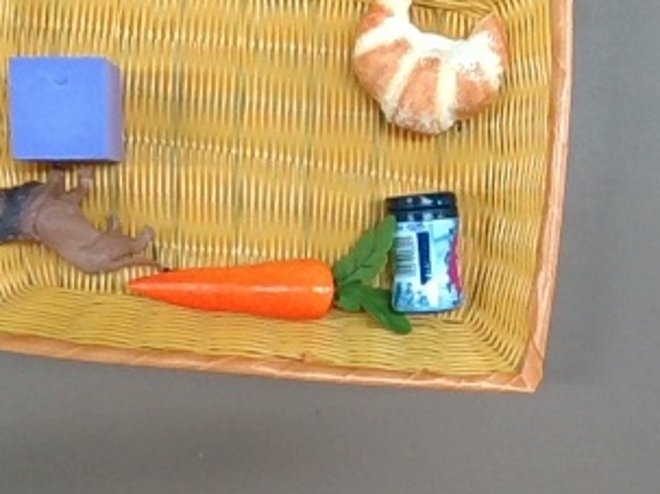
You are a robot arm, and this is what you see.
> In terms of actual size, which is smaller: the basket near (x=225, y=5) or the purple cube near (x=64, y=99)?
the purple cube
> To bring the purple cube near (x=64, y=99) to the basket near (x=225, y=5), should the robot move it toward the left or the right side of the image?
right
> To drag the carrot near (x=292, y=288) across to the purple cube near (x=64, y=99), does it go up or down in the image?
up
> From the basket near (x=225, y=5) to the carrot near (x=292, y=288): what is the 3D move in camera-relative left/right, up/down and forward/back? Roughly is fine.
2 inches right, then 8 inches down, then 0 inches back
